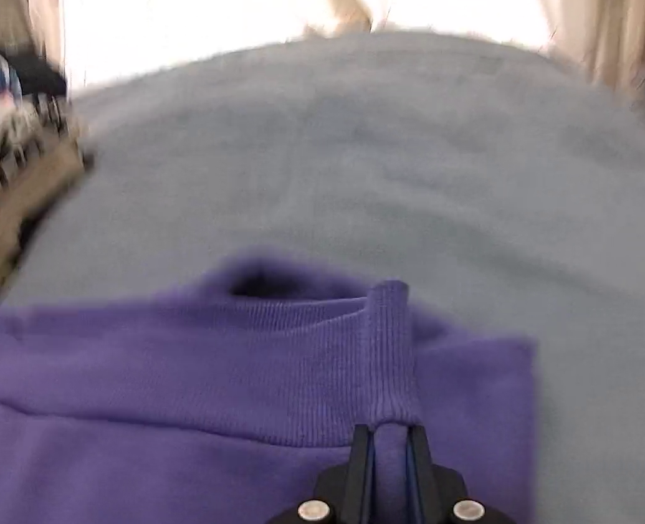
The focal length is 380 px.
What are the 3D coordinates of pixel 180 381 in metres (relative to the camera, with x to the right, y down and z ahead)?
(-0.065, 0.049, 0.155)

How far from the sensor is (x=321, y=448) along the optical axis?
0.414 ft

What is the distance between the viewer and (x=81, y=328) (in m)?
0.188

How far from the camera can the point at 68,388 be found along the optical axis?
160 millimetres

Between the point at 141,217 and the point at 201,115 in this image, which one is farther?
the point at 201,115

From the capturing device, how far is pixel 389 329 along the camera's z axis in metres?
0.147

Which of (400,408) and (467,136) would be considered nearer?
(400,408)

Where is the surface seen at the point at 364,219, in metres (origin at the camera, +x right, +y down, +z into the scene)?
(0.030, -0.031, 0.277)

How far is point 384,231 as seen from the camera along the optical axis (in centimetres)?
26.3

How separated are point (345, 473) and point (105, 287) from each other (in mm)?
259

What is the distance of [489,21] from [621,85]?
1.392ft

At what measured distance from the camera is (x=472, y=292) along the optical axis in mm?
214

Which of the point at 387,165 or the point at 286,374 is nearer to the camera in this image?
the point at 286,374

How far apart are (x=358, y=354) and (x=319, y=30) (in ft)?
3.422

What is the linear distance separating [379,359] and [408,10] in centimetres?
103.4

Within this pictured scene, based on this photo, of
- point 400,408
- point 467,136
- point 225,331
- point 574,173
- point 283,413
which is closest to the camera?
point 400,408

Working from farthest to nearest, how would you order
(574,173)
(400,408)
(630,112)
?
(630,112) → (574,173) → (400,408)

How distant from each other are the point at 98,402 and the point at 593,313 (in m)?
0.279

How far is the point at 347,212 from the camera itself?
285mm

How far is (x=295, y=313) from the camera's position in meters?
0.172

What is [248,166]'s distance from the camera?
36.3cm

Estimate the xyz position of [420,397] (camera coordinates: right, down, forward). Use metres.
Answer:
(0.038, 0.053, 0.140)

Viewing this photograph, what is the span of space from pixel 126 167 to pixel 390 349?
0.427m
